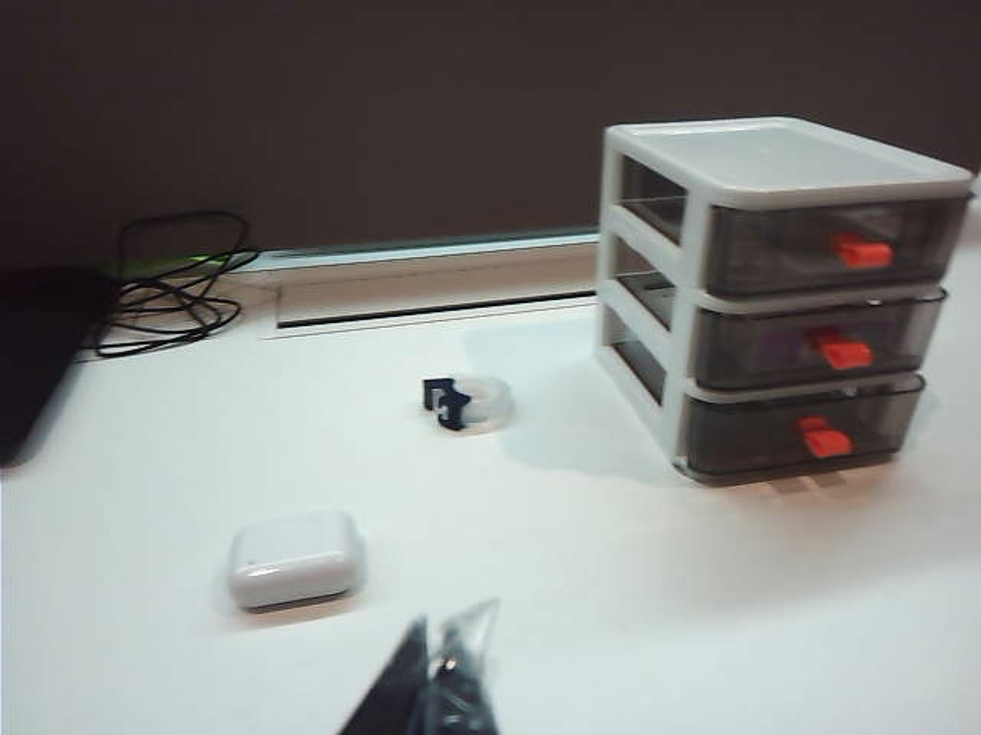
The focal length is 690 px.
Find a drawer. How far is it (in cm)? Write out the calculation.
Position in the image: (759, 349)
Edge pixels: (695, 351), (930, 331)
Span in the image = sqrt((930 - 695)**2 + (351 - 331)**2) = 236 px
Real span ~ 12.0 cm
Distance = focal length * real span / span in the image = 690 * 12.0 / 236 = 35.1 cm
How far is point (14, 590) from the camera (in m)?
0.302
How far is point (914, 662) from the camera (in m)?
0.274
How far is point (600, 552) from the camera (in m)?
0.325
